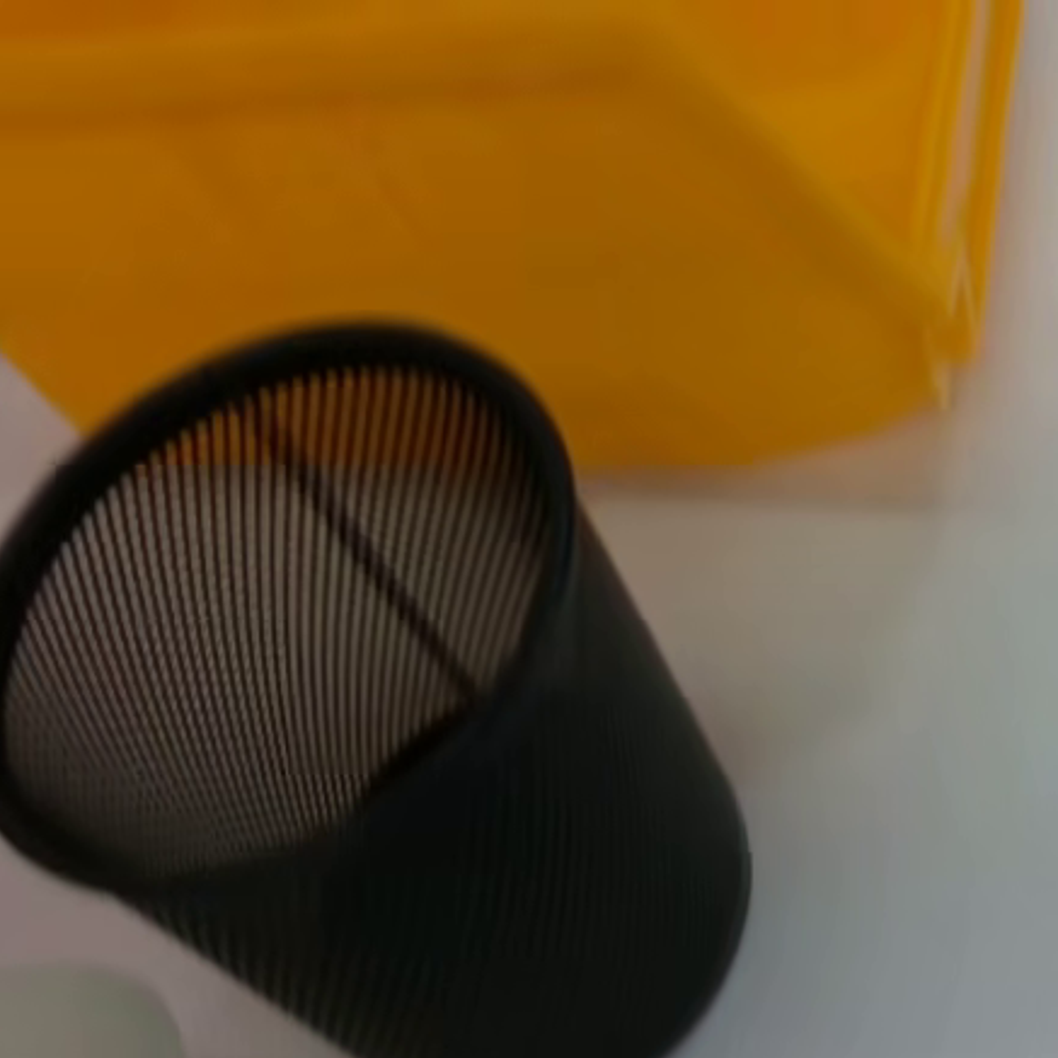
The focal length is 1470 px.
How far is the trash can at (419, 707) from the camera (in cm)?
22.6
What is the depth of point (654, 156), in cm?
22.4
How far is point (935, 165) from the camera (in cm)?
24.9
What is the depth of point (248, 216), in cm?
25.1
